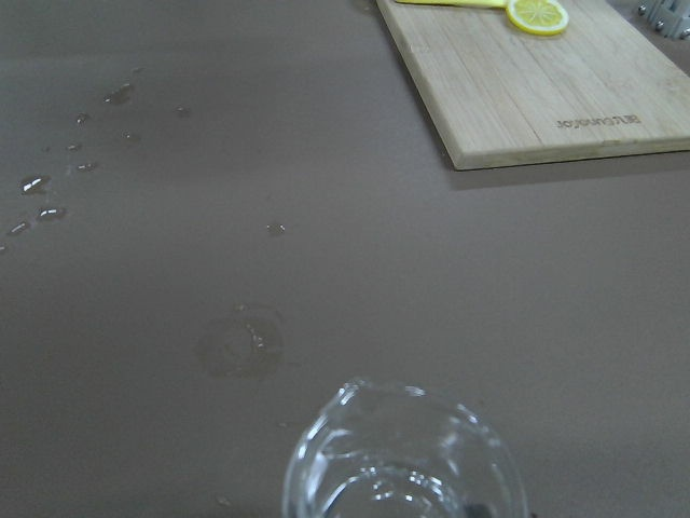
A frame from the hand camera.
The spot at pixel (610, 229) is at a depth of 33.8cm.
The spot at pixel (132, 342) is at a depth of 26.7cm.
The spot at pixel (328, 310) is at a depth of 28.6cm.
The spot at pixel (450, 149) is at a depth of 37.1cm.
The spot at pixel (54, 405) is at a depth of 24.3cm.
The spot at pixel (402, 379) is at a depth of 26.1cm.
